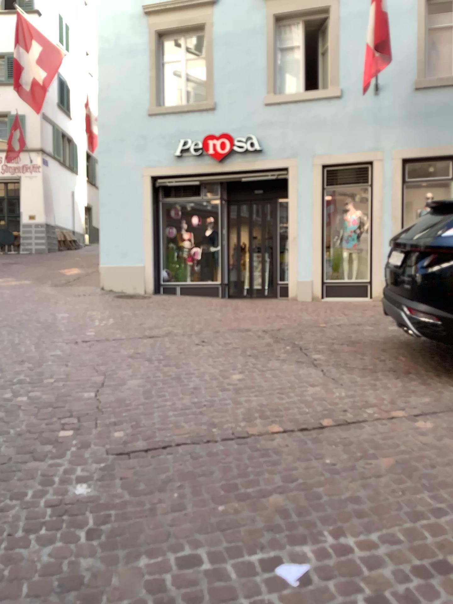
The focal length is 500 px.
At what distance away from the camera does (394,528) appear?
7.25 ft

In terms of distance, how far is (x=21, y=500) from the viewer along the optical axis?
8.12 ft

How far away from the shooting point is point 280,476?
2.70 m

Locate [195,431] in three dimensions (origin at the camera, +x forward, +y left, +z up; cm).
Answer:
(329, 21, -87)

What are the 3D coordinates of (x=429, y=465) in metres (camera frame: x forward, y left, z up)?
(2.79, -1.13, -0.92)

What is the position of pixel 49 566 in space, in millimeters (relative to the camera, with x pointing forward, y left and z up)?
(2008, 717, -1072)

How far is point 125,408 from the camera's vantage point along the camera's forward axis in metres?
3.67

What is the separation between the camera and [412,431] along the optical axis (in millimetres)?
3232

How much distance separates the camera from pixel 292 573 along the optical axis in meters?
1.94

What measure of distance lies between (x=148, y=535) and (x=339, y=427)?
1584mm

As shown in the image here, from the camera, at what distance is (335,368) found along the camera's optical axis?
182 inches

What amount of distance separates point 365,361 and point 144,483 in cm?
285

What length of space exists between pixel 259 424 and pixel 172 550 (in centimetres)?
139

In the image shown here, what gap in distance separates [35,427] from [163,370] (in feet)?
4.67

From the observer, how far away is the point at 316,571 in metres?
1.96

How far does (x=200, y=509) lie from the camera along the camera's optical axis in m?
2.40
